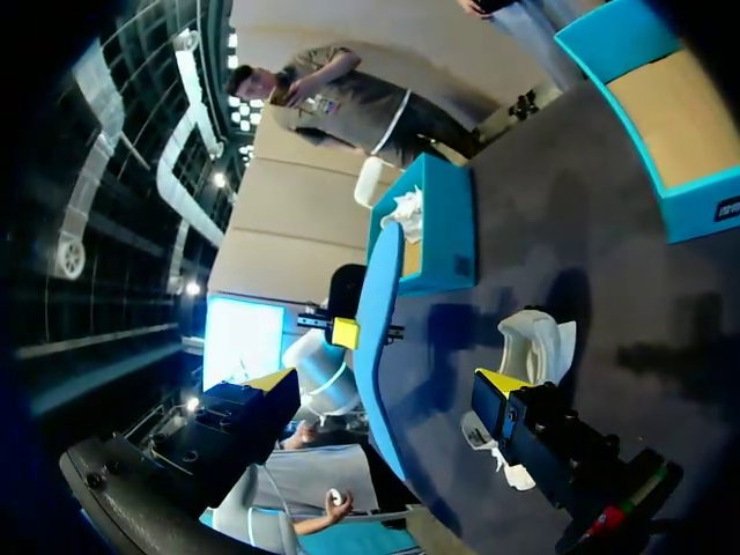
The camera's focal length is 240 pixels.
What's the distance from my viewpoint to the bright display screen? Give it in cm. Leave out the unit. 160.3
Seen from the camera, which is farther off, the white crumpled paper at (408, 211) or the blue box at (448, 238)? white crumpled paper
